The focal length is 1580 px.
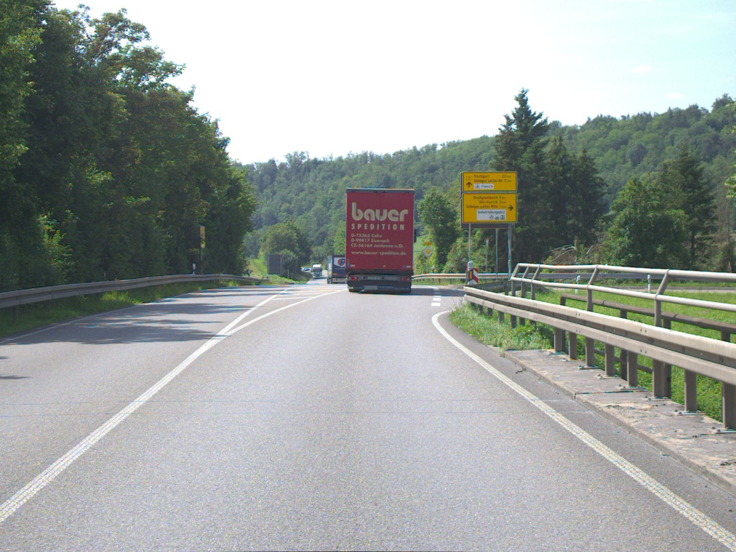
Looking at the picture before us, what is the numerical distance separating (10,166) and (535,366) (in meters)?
17.8

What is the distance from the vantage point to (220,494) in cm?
994

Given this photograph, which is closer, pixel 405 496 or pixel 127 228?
pixel 405 496

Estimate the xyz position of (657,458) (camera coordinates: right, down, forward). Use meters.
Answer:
(2.15, 1.35, 11.76)

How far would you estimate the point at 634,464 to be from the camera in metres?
11.4

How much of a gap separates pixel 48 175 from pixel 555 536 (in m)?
36.0

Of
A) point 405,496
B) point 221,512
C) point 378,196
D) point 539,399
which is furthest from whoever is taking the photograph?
point 378,196

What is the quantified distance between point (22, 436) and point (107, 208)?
42.7 meters

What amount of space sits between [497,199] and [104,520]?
70490 millimetres

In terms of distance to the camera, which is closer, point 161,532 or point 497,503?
point 161,532

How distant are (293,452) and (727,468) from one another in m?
3.27

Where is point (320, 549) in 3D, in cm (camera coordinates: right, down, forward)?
(-24, 139, 804)

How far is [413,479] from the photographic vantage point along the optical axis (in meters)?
10.6

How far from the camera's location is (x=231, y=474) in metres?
10.7

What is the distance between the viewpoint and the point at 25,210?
4163 cm

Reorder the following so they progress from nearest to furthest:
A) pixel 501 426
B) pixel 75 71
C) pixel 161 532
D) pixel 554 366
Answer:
pixel 161 532 → pixel 501 426 → pixel 554 366 → pixel 75 71

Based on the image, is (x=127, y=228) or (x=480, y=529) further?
(x=127, y=228)

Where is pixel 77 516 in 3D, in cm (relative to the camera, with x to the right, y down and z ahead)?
(-167, 137, 903)

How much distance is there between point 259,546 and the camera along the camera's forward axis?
8.18 m

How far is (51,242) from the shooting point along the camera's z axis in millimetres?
47539

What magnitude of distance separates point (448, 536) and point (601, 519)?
114cm

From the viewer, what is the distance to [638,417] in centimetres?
1381

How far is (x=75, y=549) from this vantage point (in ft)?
26.3
